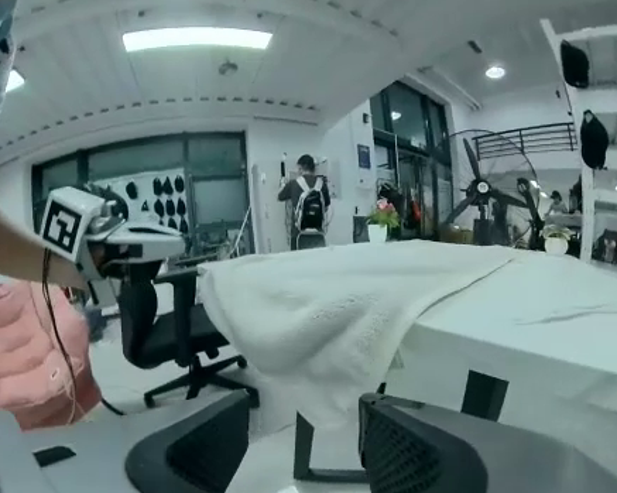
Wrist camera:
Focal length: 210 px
In the comparison between point 235,157 and point 353,126, the closer to the camera is point 235,157.
Depth-wise, point 367,165 exceeds point 208,177 by three feet.
Of the two, point 242,202 and point 281,235, the farther is point 242,202.
A straight line from point 235,157 to point 349,133 would be seven feet long.
The z-distance from the camera to point 349,133 is thirteen feet.
The straight-line distance between point 367,165 and point 208,177 is nine feet.
